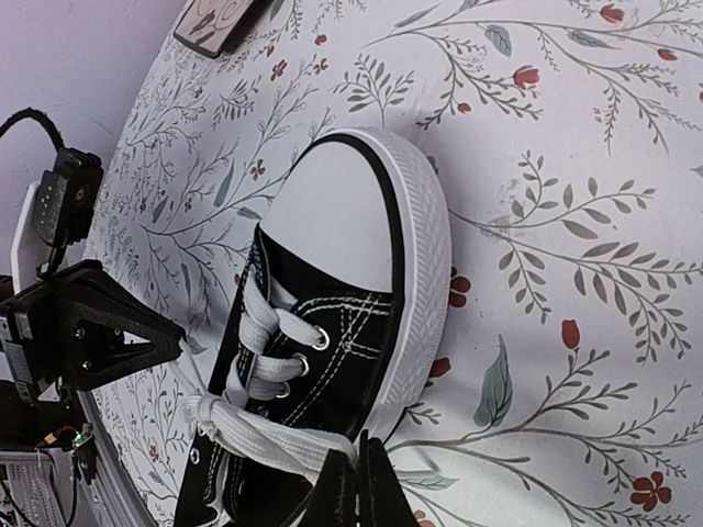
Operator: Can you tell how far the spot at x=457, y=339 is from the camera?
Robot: About 13.0 centimeters
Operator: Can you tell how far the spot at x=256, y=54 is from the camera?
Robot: About 26.5 centimeters
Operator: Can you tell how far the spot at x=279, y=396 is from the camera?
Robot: About 14.1 centimeters
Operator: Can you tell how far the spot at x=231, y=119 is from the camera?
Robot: About 26.1 centimeters
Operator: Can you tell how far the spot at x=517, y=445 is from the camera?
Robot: About 10.8 centimeters
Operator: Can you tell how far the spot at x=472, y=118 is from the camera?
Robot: About 14.3 centimeters
